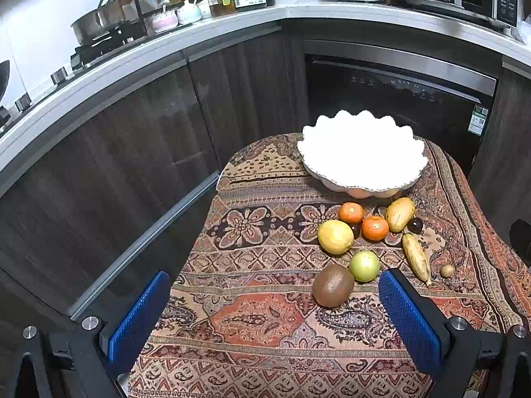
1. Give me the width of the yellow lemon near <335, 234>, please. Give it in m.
Measured across, the yellow lemon near <335, 234> comes to 0.059 m.
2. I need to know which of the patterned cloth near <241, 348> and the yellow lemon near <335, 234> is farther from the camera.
Of the two, the patterned cloth near <241, 348> and the yellow lemon near <335, 234>, the farther is the yellow lemon.
